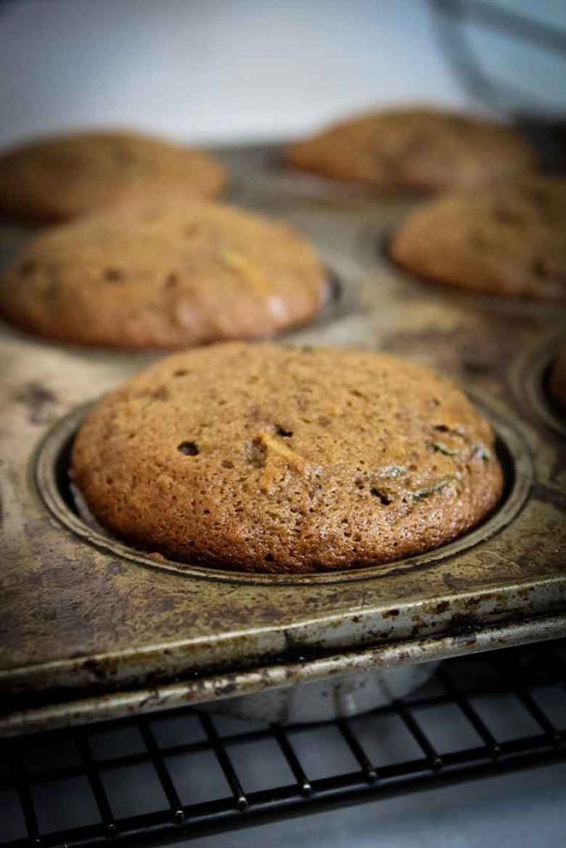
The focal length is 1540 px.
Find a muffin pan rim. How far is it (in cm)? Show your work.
Position in the image: (217, 573)
Edge pixels: (44, 505), (516, 516)
Apparent span = √((516 − 44)² + (516 − 505)²) = 472 px
Physical span ≈ 7.3 cm
Distance from the camera = focal length × physical span ÷ apparent span = 1540 × 7.3 ÷ 472 = 23.8 cm
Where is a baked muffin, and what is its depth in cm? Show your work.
Position in the image: (286, 459)
Edge pixels: (72, 455), (496, 462)
Apparent span = √((496 − 72)² + (462 − 455)²) = 424 px
Physical span ≈ 6.6 cm
Distance from the camera = focal length × physical span ÷ apparent span = 1540 × 6.6 ÷ 424 = 24.0 cm
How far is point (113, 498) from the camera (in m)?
0.239
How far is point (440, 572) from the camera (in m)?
0.222
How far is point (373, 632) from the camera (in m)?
0.212
